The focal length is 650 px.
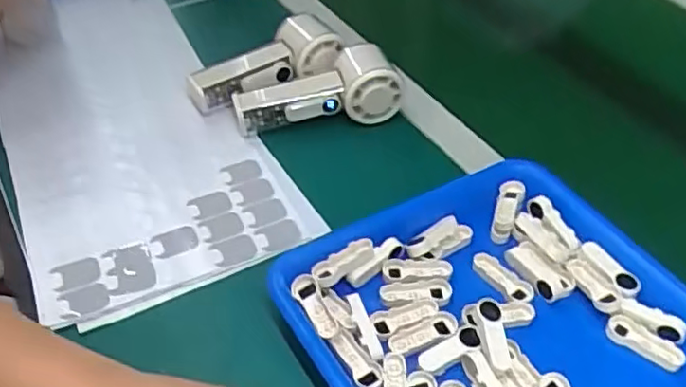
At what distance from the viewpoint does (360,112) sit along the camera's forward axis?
1.956ft

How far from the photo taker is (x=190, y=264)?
48.9cm

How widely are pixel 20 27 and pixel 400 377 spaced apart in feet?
1.791

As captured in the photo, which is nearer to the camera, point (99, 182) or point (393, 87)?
point (99, 182)

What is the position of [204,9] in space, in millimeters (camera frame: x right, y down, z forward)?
(-159, -212, 742)

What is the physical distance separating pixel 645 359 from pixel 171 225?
360 millimetres

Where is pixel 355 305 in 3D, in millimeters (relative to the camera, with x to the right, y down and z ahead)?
(9, 78, 447)

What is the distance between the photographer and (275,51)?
0.607 metres

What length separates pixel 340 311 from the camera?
446 mm

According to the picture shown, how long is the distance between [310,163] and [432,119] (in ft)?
0.431

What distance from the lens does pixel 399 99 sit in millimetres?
602

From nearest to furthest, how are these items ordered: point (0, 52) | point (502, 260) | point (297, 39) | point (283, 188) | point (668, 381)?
1. point (668, 381)
2. point (502, 260)
3. point (283, 188)
4. point (297, 39)
5. point (0, 52)

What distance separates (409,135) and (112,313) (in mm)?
297

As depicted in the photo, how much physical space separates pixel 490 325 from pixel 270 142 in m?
0.276

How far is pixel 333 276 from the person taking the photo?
0.460 meters

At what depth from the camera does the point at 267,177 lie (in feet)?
1.828

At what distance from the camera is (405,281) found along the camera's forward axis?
470mm

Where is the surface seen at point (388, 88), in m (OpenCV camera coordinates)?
(0.042, -0.095, 0.584)

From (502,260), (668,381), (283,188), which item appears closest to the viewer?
(668,381)

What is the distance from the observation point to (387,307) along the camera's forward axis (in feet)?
1.492

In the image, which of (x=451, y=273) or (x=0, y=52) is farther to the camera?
(x=0, y=52)

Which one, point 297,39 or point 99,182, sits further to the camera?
point 297,39

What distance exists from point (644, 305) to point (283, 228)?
0.879 ft
